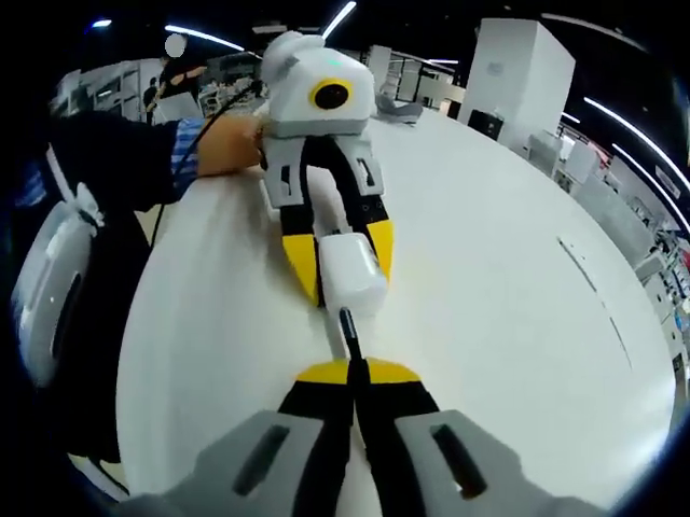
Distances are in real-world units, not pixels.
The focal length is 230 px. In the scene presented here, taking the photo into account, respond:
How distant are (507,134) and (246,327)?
3106 mm

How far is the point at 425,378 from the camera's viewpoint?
0.407 ft

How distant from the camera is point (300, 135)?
15.5cm

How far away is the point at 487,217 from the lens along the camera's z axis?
0.922 ft

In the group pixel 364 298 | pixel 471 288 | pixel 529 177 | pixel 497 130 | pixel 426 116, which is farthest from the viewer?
pixel 497 130

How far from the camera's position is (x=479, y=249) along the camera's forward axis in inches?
8.80

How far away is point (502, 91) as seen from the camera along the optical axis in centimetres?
181.2

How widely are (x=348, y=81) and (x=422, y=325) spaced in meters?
0.176

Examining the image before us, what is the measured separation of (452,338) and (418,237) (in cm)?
10.9

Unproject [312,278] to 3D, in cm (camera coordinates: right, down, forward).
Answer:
(-2.9, 1.2, 14.4)

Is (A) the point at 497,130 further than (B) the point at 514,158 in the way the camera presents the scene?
Yes

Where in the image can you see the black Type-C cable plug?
(349, 326)

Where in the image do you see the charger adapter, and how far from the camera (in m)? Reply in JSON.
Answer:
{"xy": [350, 275], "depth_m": 0.132}

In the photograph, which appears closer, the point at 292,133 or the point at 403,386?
the point at 403,386

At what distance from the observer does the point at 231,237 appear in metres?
0.186

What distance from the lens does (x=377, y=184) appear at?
0.560 ft

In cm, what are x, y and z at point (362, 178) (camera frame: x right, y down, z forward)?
(0.5, -6.3, 16.9)

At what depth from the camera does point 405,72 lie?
442.5 centimetres

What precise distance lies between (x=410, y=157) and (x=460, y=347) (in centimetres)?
36.3
